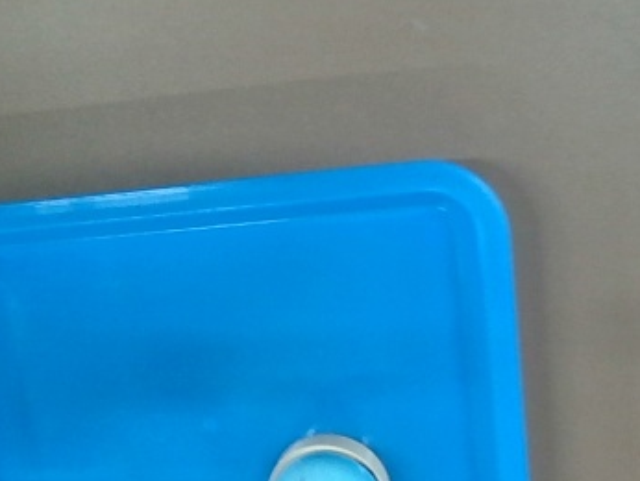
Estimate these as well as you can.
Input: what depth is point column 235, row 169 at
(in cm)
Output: ~36.4 centimetres.
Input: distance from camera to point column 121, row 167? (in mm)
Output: ~376 millimetres.
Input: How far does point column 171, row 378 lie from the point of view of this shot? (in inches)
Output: ~15.4 inches.
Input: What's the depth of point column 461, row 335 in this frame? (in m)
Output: ~0.354 metres.
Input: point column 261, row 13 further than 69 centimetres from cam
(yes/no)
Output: No.
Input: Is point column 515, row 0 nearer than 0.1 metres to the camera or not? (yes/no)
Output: No.
